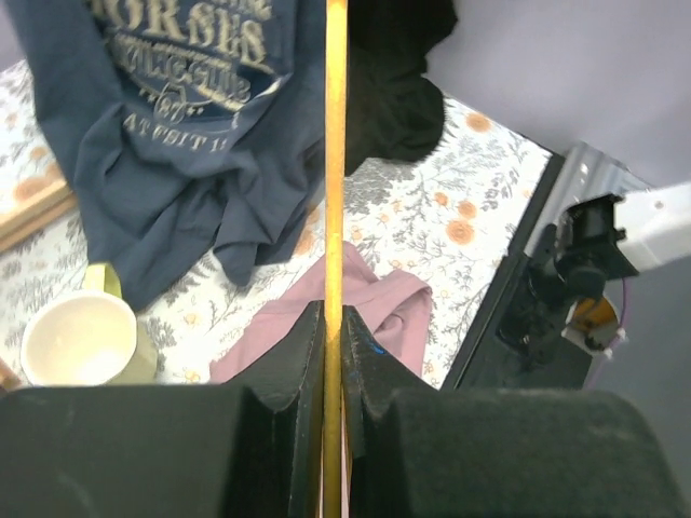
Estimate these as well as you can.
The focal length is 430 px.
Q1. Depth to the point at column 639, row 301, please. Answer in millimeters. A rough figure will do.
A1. 563

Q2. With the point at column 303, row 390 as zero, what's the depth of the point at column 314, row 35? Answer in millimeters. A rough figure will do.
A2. 327

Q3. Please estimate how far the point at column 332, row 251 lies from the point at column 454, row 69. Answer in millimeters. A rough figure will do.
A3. 669

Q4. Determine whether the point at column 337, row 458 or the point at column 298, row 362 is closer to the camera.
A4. point at column 298, row 362

